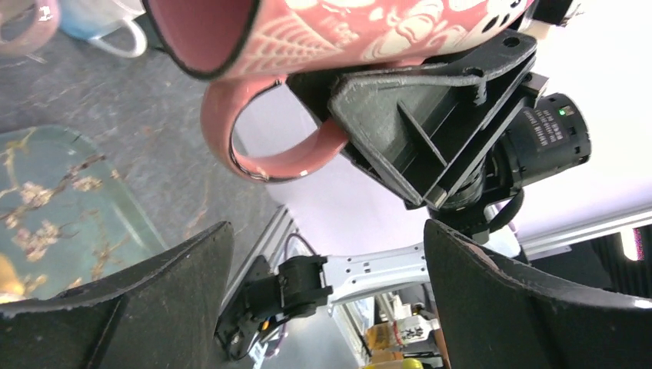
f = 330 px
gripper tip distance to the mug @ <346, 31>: 9.3 cm.
